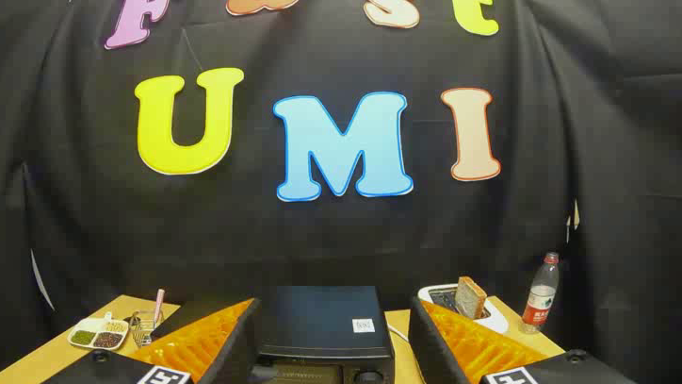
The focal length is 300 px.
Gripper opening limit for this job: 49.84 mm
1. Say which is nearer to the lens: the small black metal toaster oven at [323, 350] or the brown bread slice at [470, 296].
small black metal toaster oven
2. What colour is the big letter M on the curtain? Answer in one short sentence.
The letter M is light blue with a darker blue edge.
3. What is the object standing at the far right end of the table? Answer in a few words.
A plastic drink bottle
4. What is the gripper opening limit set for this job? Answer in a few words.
49.84 mm
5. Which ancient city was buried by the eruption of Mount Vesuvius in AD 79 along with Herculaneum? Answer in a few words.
Pompeii
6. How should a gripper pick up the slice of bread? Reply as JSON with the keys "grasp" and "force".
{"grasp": "pinch the flat faces near the top edge and lift straight up", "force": "gentle, so it isn't crushed or torn"}
